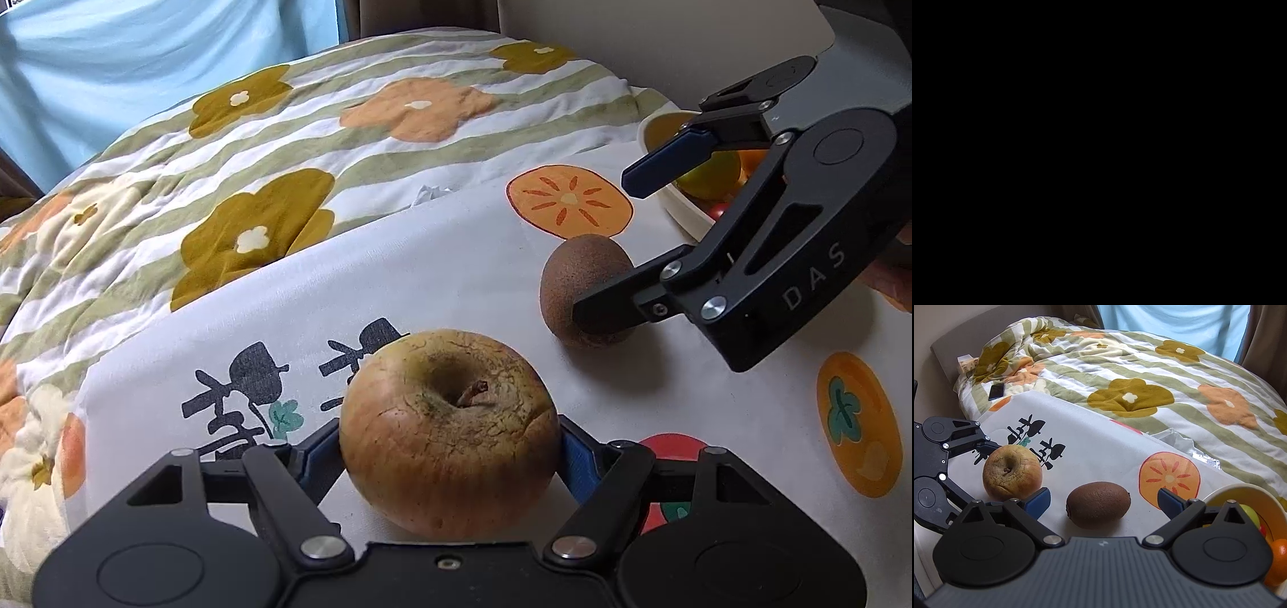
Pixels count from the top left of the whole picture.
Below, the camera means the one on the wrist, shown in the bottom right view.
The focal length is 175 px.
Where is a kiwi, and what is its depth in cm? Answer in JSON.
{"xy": [1097, 504], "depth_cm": 16.5}
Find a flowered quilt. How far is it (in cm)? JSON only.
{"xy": [1146, 375], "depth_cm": 68.3}
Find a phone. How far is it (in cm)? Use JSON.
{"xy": [996, 390], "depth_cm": 72.5}
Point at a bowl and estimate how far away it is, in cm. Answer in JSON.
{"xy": [1217, 493], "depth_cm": 15.4}
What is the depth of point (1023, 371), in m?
0.81
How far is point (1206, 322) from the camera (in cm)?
87.6
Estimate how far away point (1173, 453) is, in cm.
23.5
